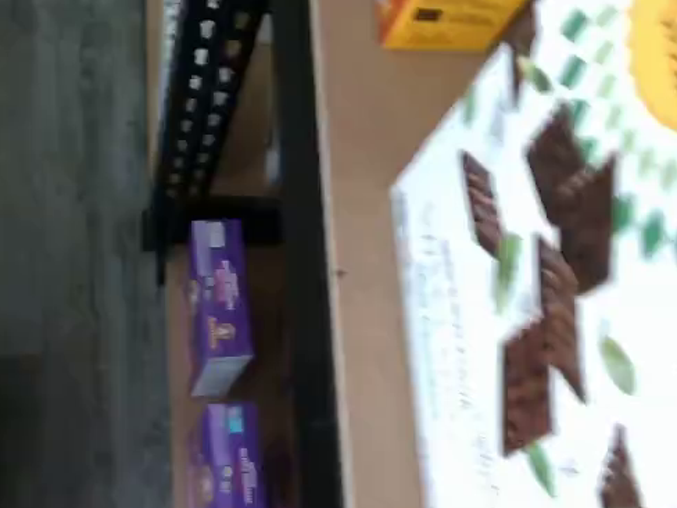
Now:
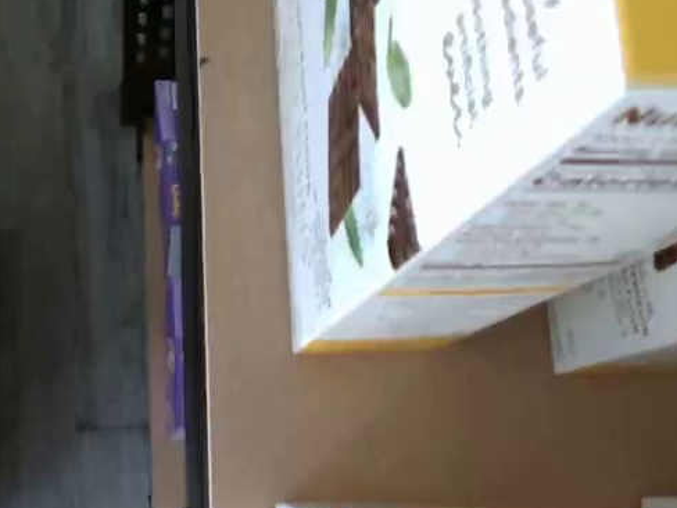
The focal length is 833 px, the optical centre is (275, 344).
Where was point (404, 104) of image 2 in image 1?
[626, 391]
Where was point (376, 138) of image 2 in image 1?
[582, 402]
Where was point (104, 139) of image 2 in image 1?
[125, 266]
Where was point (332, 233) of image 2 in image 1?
[504, 456]
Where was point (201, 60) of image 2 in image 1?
[337, 272]
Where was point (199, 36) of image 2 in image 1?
[333, 253]
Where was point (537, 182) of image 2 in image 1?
out of view
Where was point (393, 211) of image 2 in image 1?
[608, 471]
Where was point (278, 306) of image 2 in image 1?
[415, 495]
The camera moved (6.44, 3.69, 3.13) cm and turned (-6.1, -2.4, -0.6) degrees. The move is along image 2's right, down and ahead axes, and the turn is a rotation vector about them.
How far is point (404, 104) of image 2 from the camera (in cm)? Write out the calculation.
In image 1: (626, 391)
Lens distortion: small
With the camera's turn undone = (626, 391) rotated by (6.1, 2.4, 0.6) degrees = (668, 306)
Parallax in x = 668 - 404 = 264 px
Pixels from centre = 668 - 275 = 393 px
Depth = (focal length * move right - pixels from centre * move ahead) / parallax = (833 * 6.44 - 393 * 3.13) / 264 = (5364.52 - 1230.09) / 264 = 4134.43 / 264 = 15.7 cm
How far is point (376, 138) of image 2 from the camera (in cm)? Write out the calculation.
In image 1: (582, 402)
Lens distortion: small
With the camera's turn undone = (582, 402) rotated by (6.1, 2.4, 0.6) degrees = (621, 317)
Parallax in x = 621 - 376 = 245 px
Pixels from centre = 621 - 275 = 346 px
Depth = (focal length * move right - pixels from centre * move ahead) / parallax = (833 * 6.44 - 346 * 3.13) / 245 = (5364.52 - 1082.98) / 245 = 4281.54 / 245 = 17.5 cm
